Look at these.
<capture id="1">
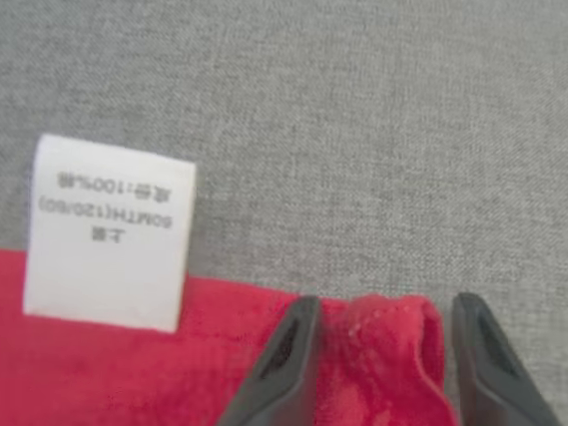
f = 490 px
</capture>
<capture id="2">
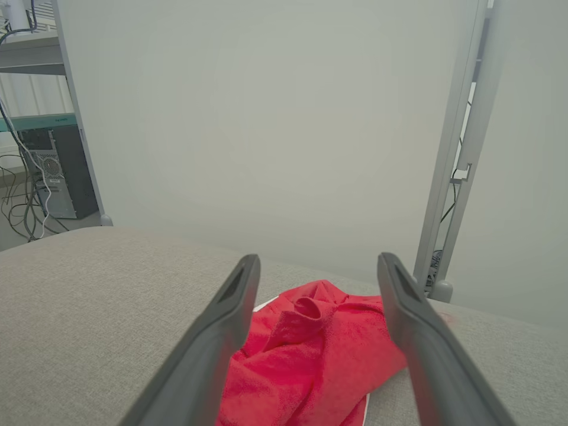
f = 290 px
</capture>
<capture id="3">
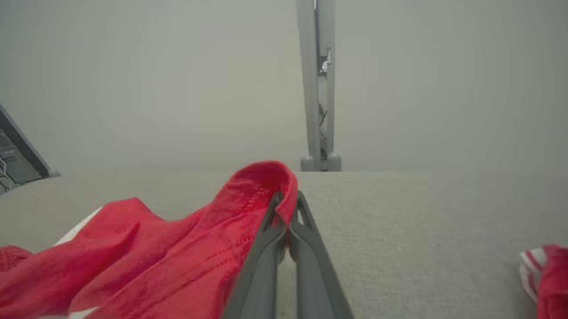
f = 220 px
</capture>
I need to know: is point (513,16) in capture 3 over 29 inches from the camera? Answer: no
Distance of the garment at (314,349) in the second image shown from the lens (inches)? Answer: 7.0 inches
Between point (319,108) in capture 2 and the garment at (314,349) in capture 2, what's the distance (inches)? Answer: 20.7 inches
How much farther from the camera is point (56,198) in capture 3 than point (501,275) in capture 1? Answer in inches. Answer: 9.0 inches
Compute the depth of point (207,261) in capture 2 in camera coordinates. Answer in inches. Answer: 17.6 inches
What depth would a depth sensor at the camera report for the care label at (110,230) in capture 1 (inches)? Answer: 3.5 inches
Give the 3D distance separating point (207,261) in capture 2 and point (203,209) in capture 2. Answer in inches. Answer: 15.6 inches
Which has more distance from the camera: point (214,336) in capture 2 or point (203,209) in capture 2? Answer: point (203,209) in capture 2
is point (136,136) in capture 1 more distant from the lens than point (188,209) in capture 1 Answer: yes
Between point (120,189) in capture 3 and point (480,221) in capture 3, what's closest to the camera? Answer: point (480,221) in capture 3
